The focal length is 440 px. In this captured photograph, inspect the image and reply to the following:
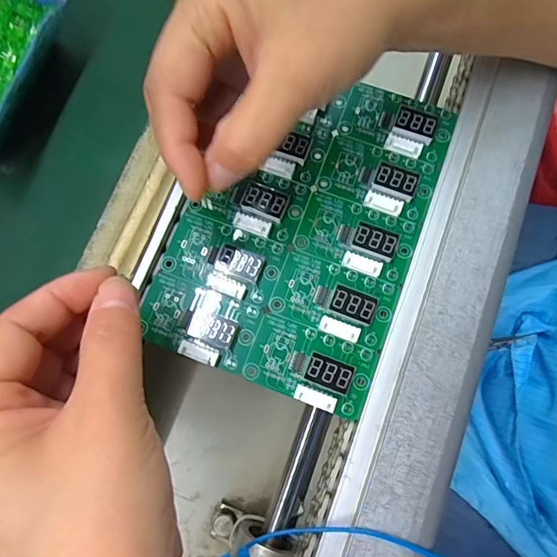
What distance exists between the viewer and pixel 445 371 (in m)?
0.213

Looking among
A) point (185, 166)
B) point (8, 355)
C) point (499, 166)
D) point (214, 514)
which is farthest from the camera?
point (214, 514)

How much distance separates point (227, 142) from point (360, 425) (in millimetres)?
145

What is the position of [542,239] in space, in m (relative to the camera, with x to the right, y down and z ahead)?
(0.234, -0.034, 0.390)

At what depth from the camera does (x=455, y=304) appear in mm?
219

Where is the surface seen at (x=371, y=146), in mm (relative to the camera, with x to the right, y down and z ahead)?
(53, -76, 251)

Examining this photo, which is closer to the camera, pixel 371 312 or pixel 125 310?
pixel 125 310

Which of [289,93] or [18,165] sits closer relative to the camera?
[289,93]

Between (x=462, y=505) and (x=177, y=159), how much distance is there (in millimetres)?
358

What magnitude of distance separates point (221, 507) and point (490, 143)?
11.25 inches

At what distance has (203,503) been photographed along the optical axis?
307mm

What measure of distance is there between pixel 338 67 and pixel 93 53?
175 millimetres

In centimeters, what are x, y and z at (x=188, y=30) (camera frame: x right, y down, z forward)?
(-3.2, -8.8, 15.7)

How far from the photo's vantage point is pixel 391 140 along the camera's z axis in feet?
0.809

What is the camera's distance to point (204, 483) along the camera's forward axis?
31.0 centimetres

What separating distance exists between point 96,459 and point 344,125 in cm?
21.0

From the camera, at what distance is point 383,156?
25.0 centimetres

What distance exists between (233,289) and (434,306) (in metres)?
0.102

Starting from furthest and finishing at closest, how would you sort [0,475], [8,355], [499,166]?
[499,166] → [8,355] → [0,475]

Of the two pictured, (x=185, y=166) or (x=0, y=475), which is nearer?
(x=0, y=475)

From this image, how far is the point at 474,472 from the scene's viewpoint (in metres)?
0.357

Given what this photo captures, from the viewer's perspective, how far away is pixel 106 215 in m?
0.227

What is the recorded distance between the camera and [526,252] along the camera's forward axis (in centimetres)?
38.9
